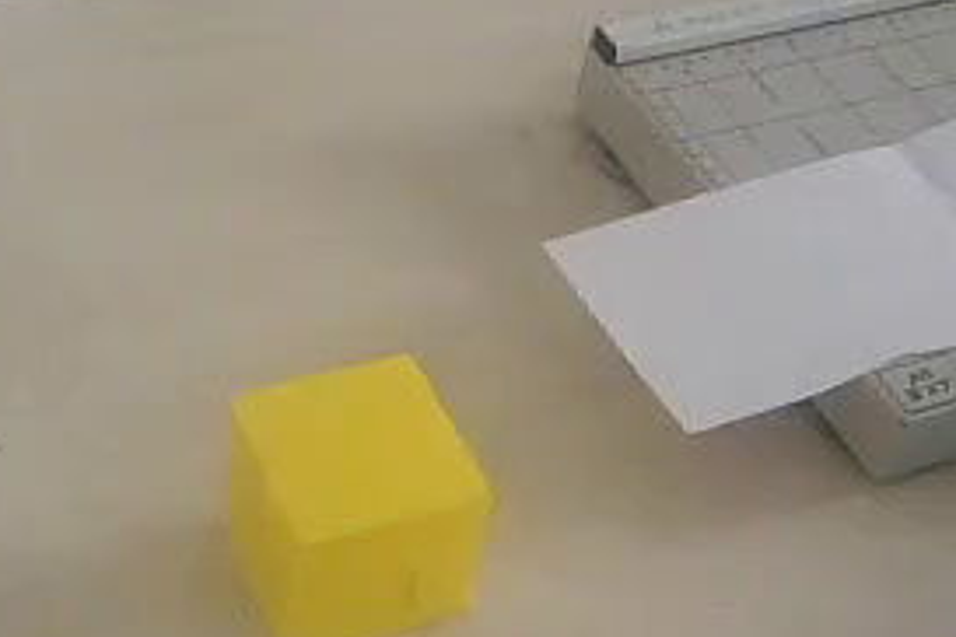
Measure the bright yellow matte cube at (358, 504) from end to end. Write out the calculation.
True span ≈ 8.2 cm
Endpoints: (324, 375), (393, 632)
Apparent span = √((393 − 324)² + (632 − 375)²) = 266 px
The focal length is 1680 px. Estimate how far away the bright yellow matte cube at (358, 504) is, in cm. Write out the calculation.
Distance = focal length × true span ÷ apparent span = 1680 × 8.2 ÷ 266 = 51.8 cm
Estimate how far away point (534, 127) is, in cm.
70.8
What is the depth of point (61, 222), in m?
0.641
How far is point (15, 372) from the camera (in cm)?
58.7
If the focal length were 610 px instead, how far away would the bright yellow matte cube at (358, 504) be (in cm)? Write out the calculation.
Distance = focal length × true span ÷ apparent span = 610 × 8.2 ÷ 266 = 18.8 cm
